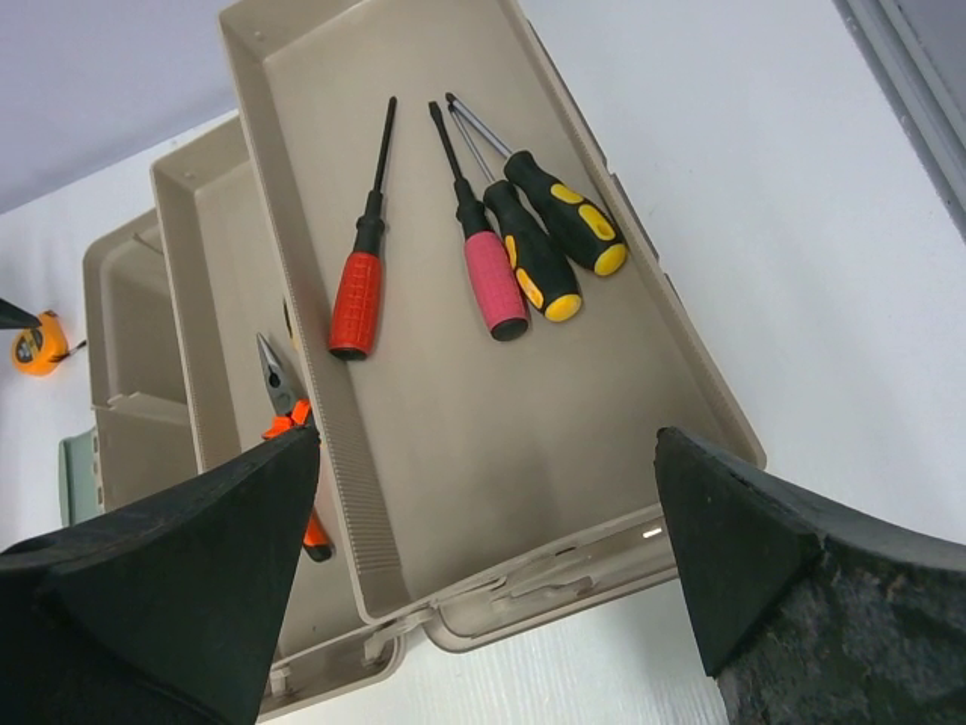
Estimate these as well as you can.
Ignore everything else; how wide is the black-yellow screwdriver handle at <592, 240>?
2.1 cm.
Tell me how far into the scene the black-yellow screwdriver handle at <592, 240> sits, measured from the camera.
26.6 cm.
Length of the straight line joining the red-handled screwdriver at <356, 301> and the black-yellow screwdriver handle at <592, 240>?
12.2 cm.
